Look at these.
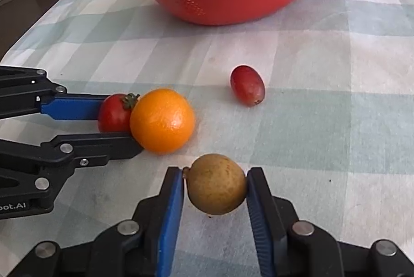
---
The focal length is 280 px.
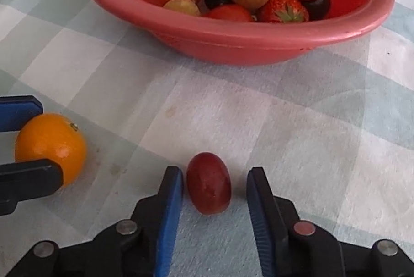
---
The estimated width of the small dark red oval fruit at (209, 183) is 20 mm.
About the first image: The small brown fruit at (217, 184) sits 110 mm from the camera.
